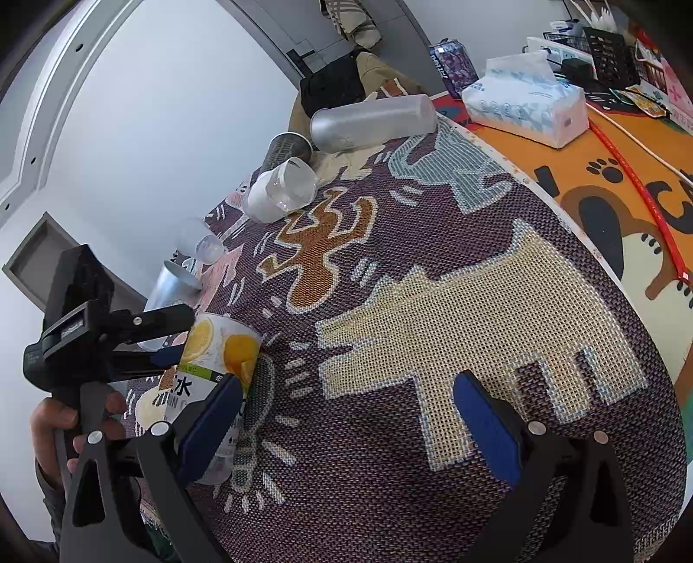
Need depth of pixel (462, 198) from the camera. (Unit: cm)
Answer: Roughly 20.1 centimeters.
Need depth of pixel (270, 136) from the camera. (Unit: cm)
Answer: Roughly 151.2 centimeters.
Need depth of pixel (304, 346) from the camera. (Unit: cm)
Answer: Roughly 20.6 centimeters.
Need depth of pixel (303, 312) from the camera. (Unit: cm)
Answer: Roughly 22.9 centimeters.
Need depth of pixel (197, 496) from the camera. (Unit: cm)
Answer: Roughly 17.0 centimeters.
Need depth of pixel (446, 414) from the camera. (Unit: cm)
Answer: Roughly 12.1 centimeters.
